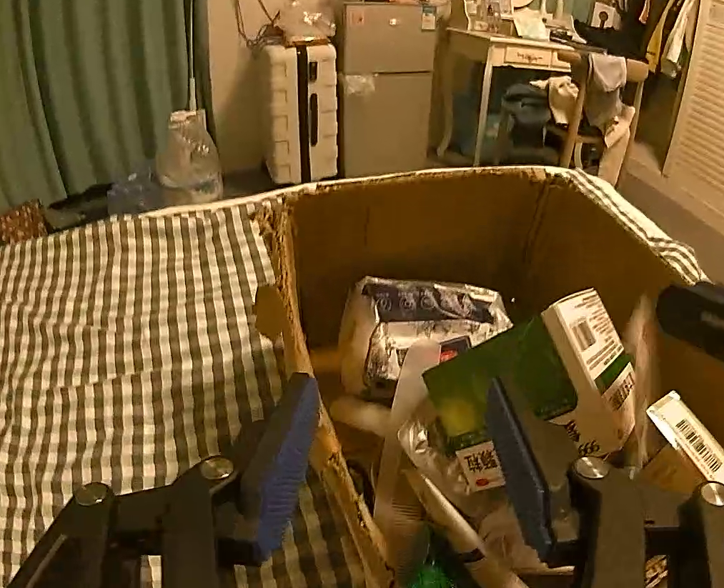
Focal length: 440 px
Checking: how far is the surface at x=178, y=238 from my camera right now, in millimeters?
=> 456 millimeters.
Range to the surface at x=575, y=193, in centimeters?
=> 29.1 centimeters.
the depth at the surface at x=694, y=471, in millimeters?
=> 152 millimeters.
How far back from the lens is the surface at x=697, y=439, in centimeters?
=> 15.9 centimeters.
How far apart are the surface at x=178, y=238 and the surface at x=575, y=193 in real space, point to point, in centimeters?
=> 39.7 centimeters.
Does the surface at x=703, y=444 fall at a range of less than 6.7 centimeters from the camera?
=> No.
